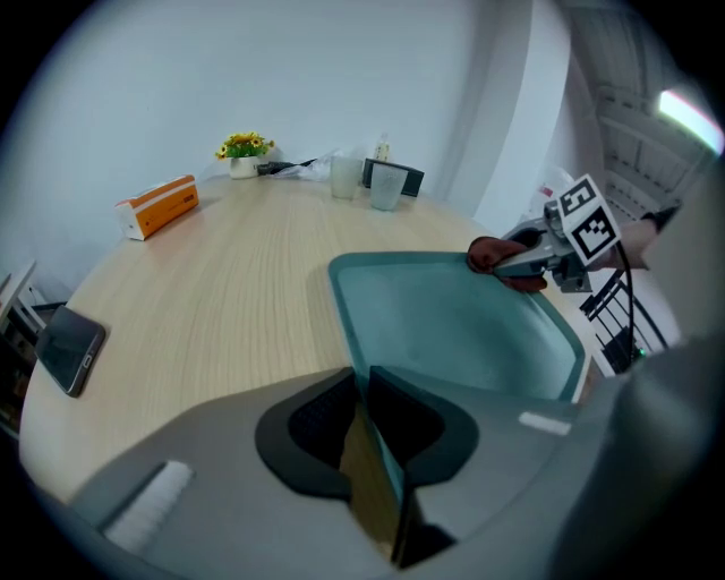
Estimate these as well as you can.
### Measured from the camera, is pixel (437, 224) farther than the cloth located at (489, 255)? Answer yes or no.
yes

